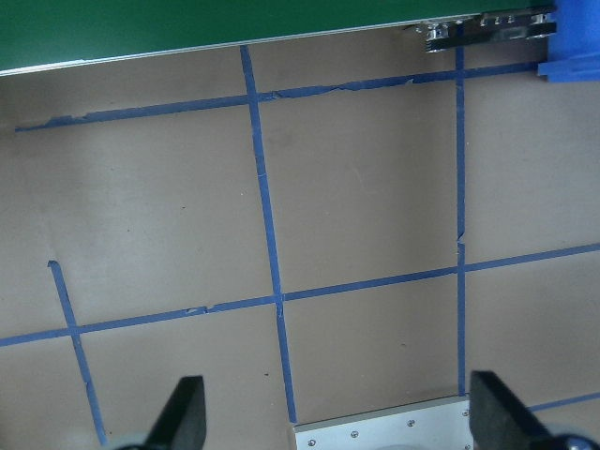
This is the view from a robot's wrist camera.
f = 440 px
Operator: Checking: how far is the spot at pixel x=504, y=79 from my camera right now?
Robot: Roughly 0.504 m from the viewpoint.
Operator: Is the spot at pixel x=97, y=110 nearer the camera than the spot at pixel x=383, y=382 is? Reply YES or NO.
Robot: YES
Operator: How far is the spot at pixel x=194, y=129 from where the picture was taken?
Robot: That's 0.475 m.
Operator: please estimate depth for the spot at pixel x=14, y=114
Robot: The camera is 0.449 m from the spot at pixel x=14, y=114.
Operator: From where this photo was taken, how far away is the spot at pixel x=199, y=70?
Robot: I'd estimate 0.460 m.
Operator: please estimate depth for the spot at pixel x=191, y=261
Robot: Its depth is about 0.513 m.
